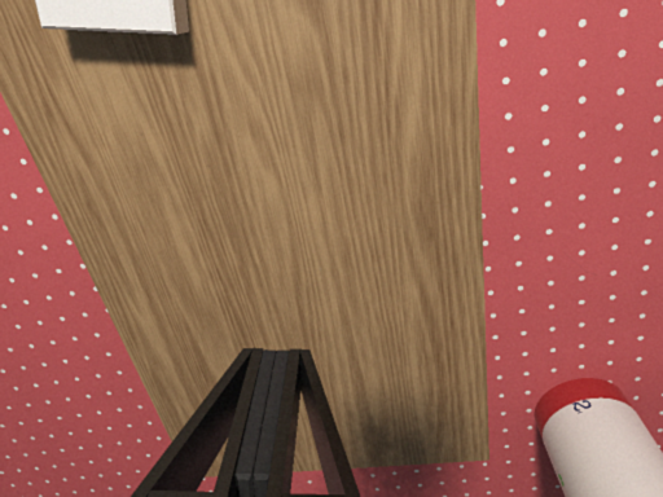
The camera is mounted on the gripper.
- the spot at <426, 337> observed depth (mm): 252
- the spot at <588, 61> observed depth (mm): 183
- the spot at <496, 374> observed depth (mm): 262
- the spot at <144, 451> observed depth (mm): 314
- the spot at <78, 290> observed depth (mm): 253
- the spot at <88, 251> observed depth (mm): 240
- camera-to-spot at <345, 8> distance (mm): 179
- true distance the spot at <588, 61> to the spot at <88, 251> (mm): 245
